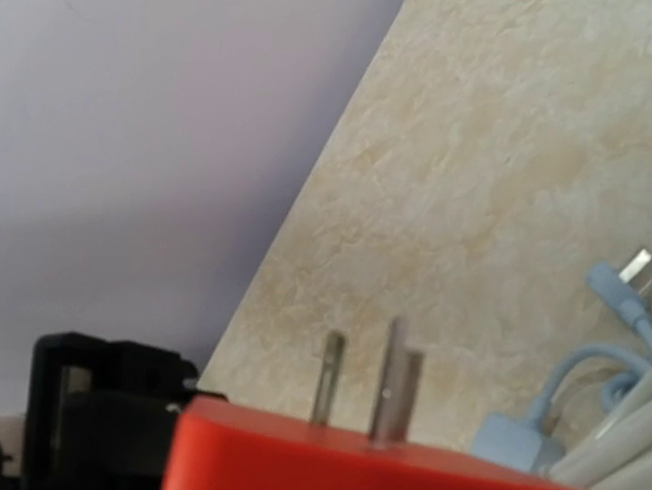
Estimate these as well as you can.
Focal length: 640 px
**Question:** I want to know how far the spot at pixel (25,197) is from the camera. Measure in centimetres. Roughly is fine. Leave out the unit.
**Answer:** 61

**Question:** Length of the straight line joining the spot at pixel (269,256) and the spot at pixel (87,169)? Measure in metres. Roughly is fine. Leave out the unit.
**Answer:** 0.21

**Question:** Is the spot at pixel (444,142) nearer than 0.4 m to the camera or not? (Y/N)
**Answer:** N.

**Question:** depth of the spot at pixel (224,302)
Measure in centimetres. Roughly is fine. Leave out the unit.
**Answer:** 74

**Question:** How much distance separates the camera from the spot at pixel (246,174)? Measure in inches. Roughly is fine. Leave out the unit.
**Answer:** 28

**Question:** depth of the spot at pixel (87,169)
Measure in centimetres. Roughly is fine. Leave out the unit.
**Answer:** 63

